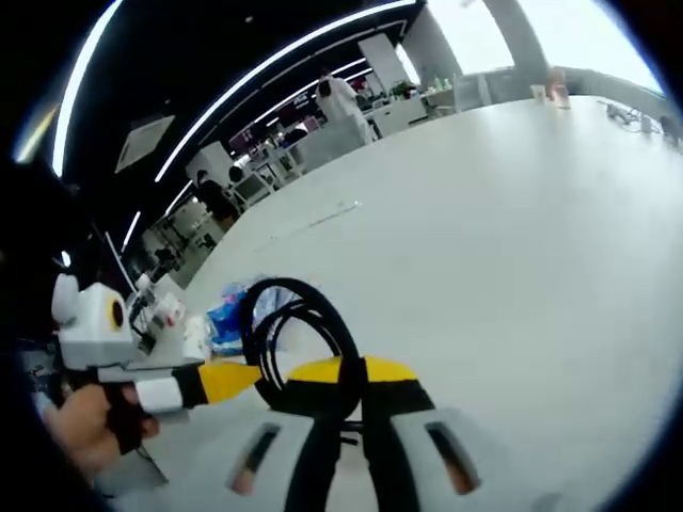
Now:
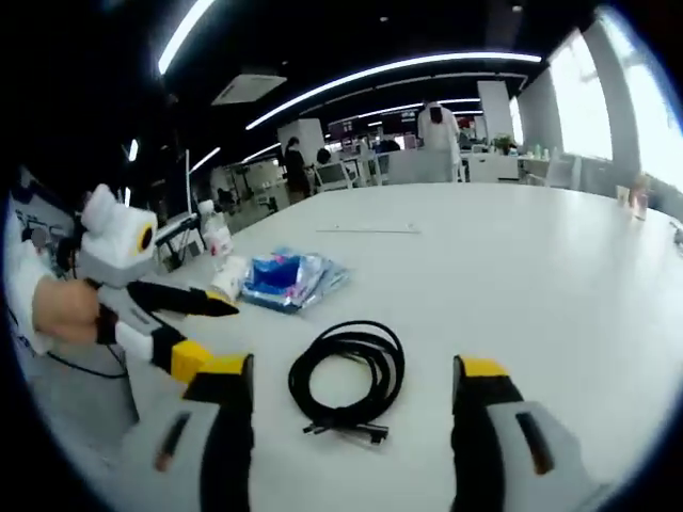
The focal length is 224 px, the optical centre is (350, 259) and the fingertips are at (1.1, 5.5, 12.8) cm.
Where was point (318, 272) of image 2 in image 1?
[271, 295]
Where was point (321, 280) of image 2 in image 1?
[278, 301]
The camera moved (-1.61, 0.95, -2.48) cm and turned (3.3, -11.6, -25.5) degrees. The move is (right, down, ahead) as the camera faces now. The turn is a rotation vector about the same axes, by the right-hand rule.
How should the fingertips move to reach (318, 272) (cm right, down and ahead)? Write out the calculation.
Match in image 1: (271, 295)
Lens distortion: too large to triangulate
Depth ≈ 33.0 cm
Right of the camera = (x - centre x) · depth / focal length = (318 - 350) · 33.0 / 224 = -4.7 cm
Down from the camera = (y - centre y) · depth / focal length = (272 - 259) · 33.0 / 224 = 1.9 cm
Offset = (right, down, depth) - fingertips = (-4.7, 1.9, 33.0) - (1.1, 5.5, 12.8) = (-5.8, -3.6, 20.2) cm
Between the fingers? no
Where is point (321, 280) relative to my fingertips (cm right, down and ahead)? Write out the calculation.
Match in image 1: (278, 301)
Lens distortion: too large to triangulate
Depth ≈ 33.1 cm
Right of the camera = (x - centre x) · depth / focal length = (321 - 350) · 33.1 / 224 = -4.3 cm
Down from the camera = (y - centre y) · depth / focal length = (280 - 259) · 33.1 / 224 = 3.1 cm
Offset = (right, down, depth) - fingertips = (-4.3, 3.1, 33.1) - (1.1, 5.5, 12.8) = (-5.4, -2.4, 20.3) cm
Between the fingers? no
